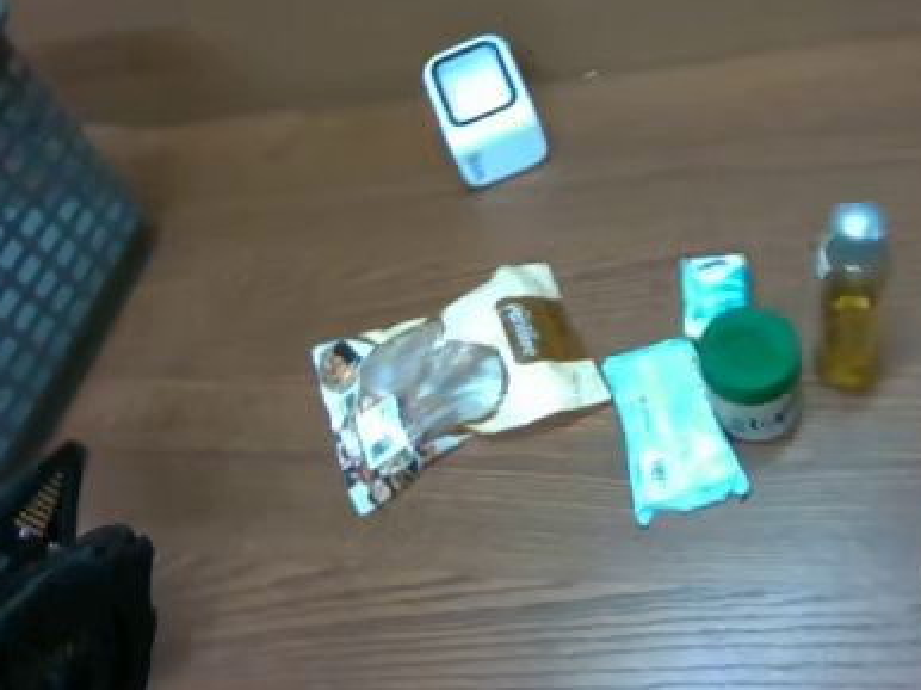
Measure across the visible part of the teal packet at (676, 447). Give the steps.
Physical span ≈ 12.2 cm
Edge pixels: (646, 346), (694, 506)
Span in pixels = √((694 − 646)² + (506 − 346)²) = 167 px
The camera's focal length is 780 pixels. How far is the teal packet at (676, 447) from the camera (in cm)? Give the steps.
Distance from the camera = focal length × physical span / span in pixels = 780 × 12.2 / 167 = 57.0 cm
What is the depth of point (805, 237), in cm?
65.3
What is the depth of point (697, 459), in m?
0.543
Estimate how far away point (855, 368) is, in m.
0.545
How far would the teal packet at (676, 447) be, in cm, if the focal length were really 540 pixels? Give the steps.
Distance from the camera = focal length × physical span / span in pixels = 540 × 12.2 / 167 = 39.4 cm
